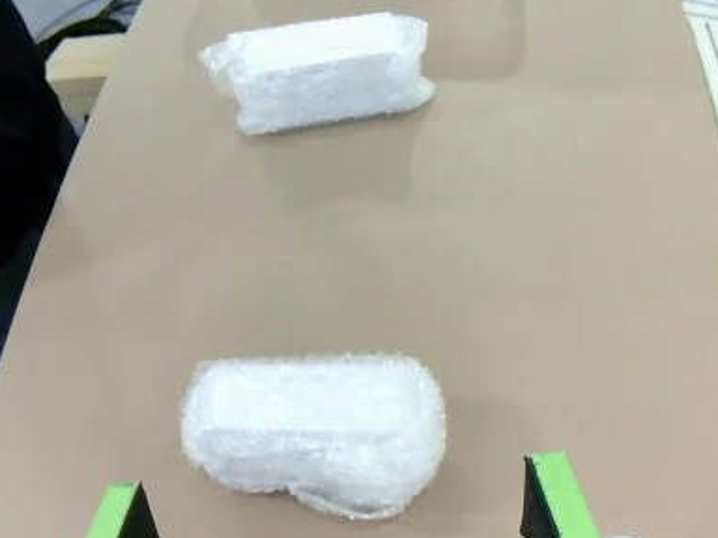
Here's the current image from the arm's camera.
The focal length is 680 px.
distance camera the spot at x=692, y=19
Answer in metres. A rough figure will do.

0.84 metres

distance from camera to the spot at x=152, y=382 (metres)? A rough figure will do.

0.48 metres

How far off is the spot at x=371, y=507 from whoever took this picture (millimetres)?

381 millimetres

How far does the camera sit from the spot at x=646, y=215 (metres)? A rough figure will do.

0.53 metres

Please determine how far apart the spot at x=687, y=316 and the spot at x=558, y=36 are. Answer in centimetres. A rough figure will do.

31 centimetres

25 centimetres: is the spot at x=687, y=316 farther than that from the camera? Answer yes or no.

yes

